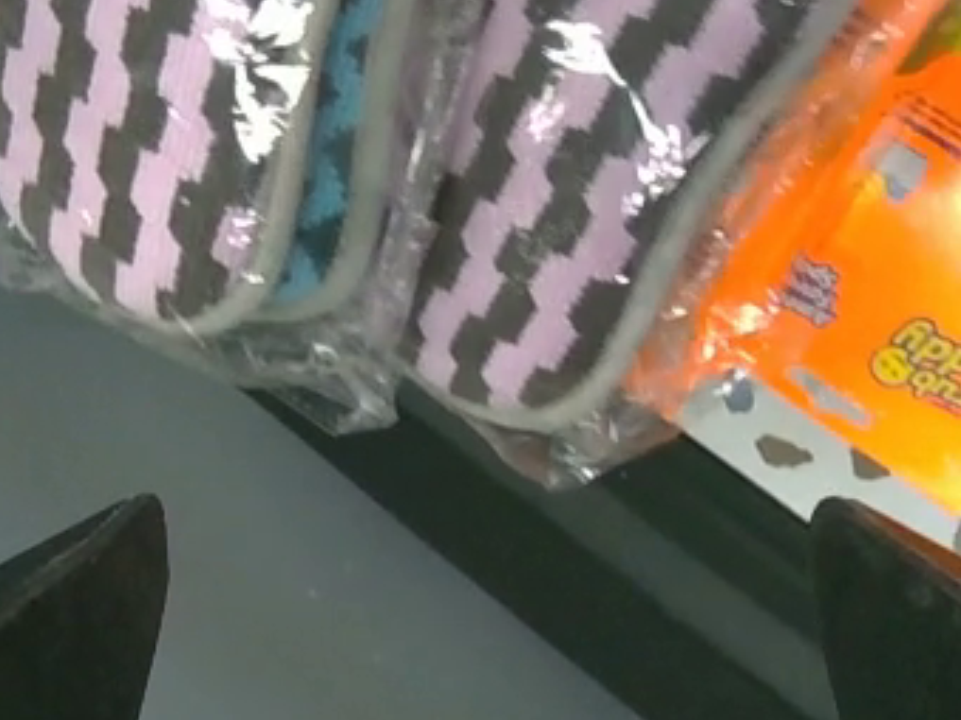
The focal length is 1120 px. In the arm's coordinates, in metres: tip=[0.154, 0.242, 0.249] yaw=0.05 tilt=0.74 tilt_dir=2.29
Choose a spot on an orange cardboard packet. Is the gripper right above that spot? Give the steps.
Orange cardboard packet: pixel (942, 262)
Where the gripper would land: (839, 264)
Error right in the image ≈ 0.027 m
Error up in the image ≈ 0.004 m
Image right, in the arm's axes = (cos(yaw), sin(yaw)) = (cos(0.05), sin(0.05)) = (0.999, 0.050)
Image up, in the arm's axes = (-sin(yaw), cos(yaw)) = (-0.050, 0.999)
Move = error right × image right + error up × image up = 0.027 × (0.999, 0.050) + 0.004 × (-0.050, 0.999) = (0.027, 0.005) m
Goal = tip + move = (0.154, 0.242) + (0.027, 0.005) = (0.181, 0.247) m
Distance to move = √(0.027² + 0.005²) = 0.027 m
Lined up (within 0.02 m)? 0.027 ≥ 0.02, so no
